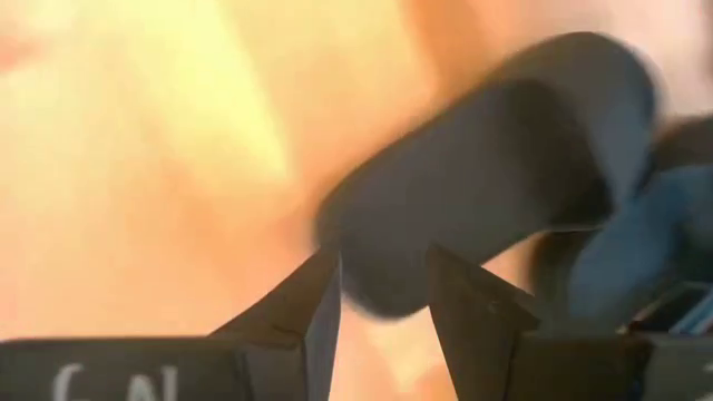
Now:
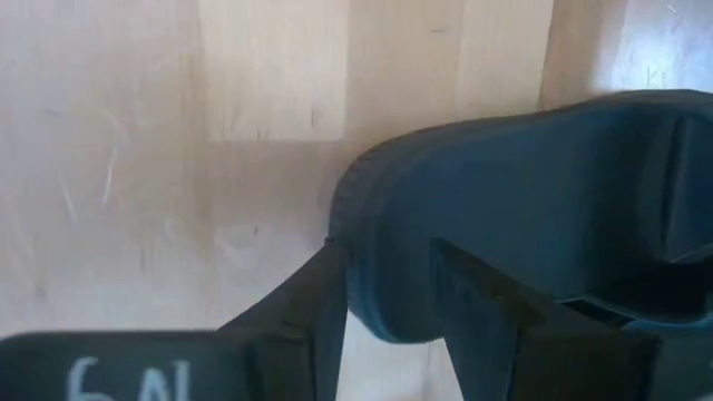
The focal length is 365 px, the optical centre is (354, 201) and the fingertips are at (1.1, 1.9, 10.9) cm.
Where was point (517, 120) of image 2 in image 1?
[425, 128]
